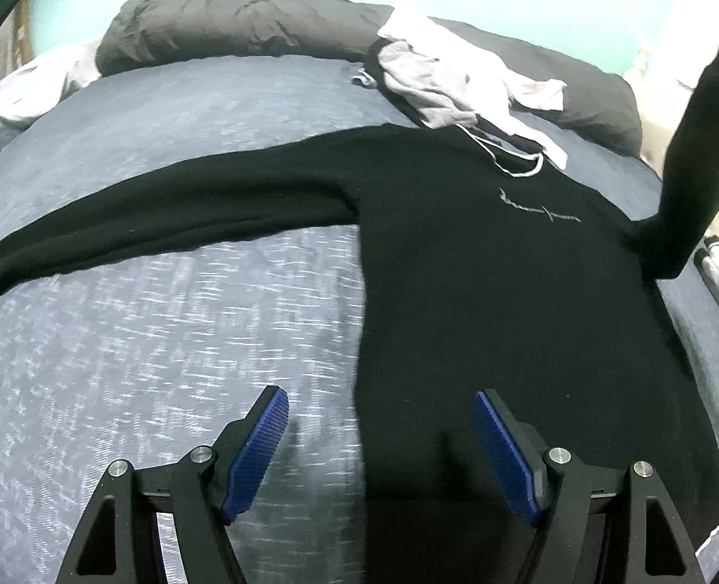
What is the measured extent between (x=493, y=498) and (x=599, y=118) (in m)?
1.127

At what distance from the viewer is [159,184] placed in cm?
21.6

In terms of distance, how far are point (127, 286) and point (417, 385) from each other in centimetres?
20.5

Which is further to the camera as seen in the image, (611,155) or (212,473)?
(611,155)

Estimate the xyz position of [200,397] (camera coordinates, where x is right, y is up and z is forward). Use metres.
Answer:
(-0.088, -0.057, 0.151)

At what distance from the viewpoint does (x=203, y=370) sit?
0.160 metres

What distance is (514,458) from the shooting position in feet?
0.234

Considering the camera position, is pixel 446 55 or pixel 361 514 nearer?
pixel 361 514

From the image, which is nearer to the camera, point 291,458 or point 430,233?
point 291,458

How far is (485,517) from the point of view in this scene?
13.0cm

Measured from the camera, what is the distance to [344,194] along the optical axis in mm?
247

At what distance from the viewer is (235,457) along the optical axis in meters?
0.072

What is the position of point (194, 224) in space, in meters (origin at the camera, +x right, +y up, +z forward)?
(-0.124, 0.051, 0.210)

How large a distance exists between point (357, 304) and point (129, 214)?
7.84 inches

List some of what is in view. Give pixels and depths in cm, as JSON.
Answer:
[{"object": "blue-grey bed", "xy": [147, 315], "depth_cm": 17.0}, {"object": "drawstring", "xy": [511, 160], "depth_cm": 40.8}, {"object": "grey-and-white clothes", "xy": [460, 89], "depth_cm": 48.0}]

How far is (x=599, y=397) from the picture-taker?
7.29 inches

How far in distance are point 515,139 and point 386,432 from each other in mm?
590

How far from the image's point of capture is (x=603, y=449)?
160 millimetres
